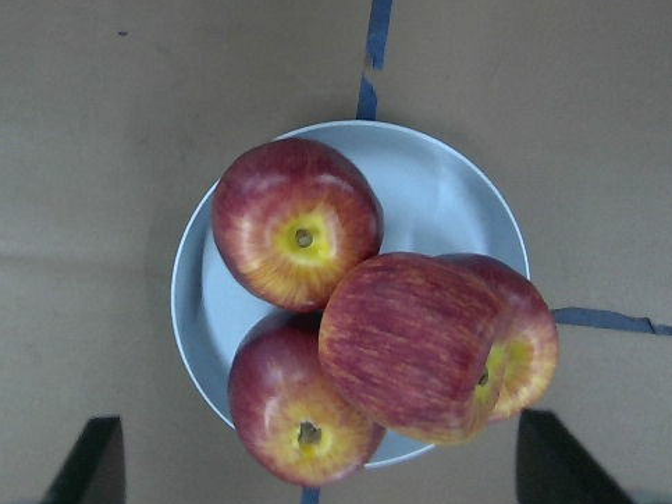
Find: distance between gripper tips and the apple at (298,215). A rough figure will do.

I'd put it at 12cm.

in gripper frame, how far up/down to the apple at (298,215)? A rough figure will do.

The gripper should go 4cm up.

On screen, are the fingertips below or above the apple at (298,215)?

The fingertips appear below the apple at (298,215) in the picture.

